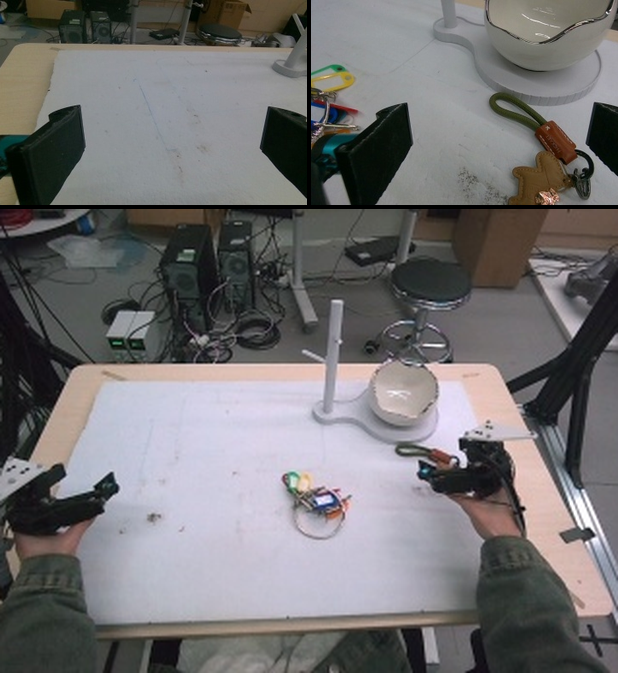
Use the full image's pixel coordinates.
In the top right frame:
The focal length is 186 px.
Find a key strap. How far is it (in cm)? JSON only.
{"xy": [556, 142], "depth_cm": 17.0}
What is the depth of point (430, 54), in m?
0.274
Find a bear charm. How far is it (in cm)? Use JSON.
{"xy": [539, 179], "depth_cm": 15.3}
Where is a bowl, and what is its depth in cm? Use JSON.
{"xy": [549, 29], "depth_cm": 25.4}
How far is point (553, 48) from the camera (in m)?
0.170
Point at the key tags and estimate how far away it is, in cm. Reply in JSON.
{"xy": [324, 100], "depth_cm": 19.6}
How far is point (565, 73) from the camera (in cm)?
22.9
